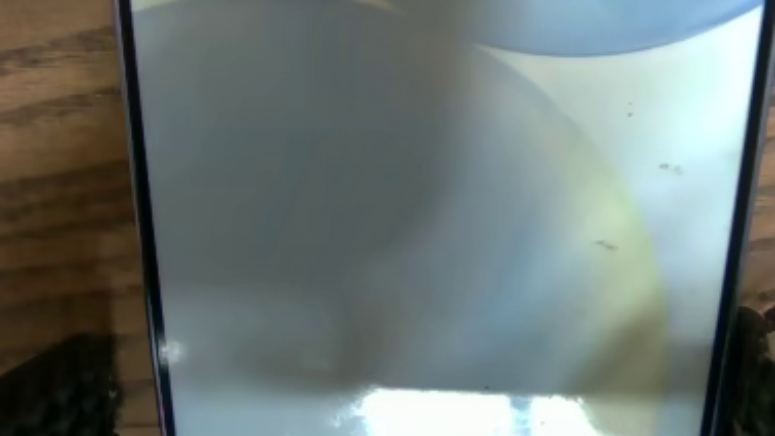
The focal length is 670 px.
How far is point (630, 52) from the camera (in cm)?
7.6
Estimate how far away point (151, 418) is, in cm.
10.0
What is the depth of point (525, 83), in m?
0.077
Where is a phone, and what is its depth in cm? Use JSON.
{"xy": [451, 27], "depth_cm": 7.5}
